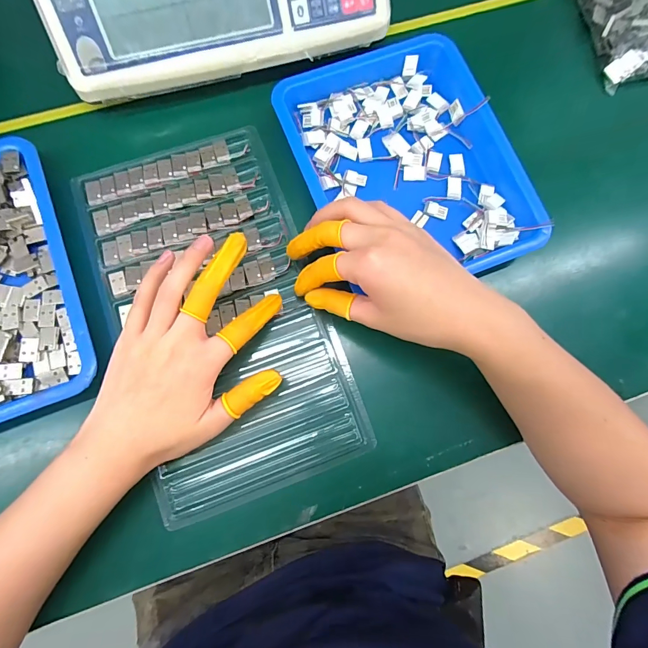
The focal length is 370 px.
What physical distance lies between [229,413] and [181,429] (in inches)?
1.28

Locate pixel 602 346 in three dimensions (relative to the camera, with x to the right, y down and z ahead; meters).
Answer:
(0.238, 0.020, 0.318)

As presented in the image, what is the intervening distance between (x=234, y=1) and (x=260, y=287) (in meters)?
0.231

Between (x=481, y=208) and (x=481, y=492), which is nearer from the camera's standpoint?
(x=481, y=208)

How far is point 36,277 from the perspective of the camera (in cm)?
29.5

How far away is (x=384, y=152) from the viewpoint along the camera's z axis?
330 millimetres

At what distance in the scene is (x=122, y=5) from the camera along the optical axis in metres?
0.287

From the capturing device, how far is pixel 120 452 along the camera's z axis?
23.7cm

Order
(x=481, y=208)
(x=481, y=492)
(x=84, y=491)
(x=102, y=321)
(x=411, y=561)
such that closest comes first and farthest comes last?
(x=84, y=491) < (x=102, y=321) < (x=481, y=208) < (x=411, y=561) < (x=481, y=492)

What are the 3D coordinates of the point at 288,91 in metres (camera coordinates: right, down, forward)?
(-0.030, -0.199, 0.318)

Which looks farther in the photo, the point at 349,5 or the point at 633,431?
the point at 349,5

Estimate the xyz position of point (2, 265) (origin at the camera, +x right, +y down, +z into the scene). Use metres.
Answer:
(-0.255, -0.047, 0.293)

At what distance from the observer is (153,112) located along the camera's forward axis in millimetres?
338

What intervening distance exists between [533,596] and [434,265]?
3.436 feet

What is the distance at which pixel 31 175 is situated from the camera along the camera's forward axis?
0.292 metres

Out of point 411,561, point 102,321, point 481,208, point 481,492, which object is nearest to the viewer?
point 102,321

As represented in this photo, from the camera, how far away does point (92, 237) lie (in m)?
0.302

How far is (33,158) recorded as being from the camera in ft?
0.974

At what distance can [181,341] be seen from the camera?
0.245 metres

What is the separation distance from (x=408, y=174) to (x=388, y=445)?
0.756 feet

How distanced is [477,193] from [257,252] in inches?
7.84

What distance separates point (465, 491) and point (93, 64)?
1.186 meters

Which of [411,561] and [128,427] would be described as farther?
[411,561]
